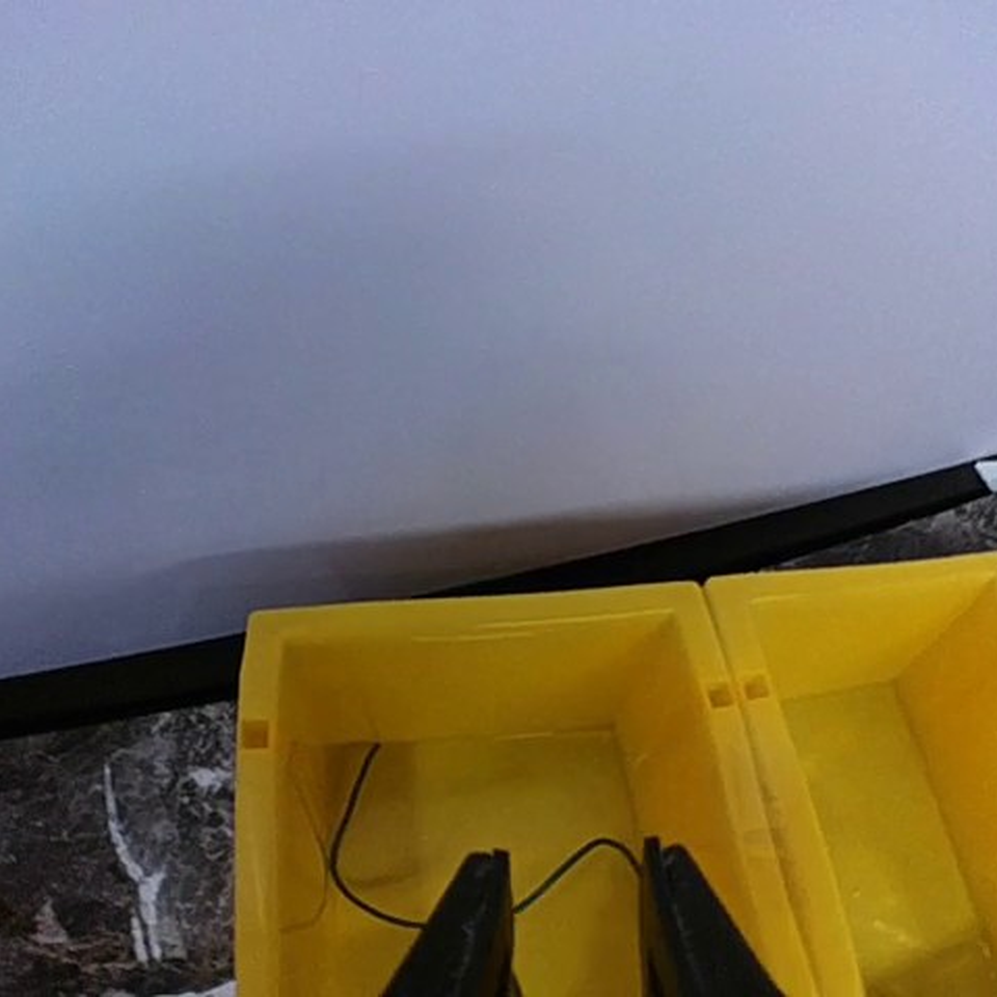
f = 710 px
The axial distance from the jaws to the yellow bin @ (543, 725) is 11 centimeters.
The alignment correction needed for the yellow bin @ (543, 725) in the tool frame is 1 centimeter left and 7 centimeters down.
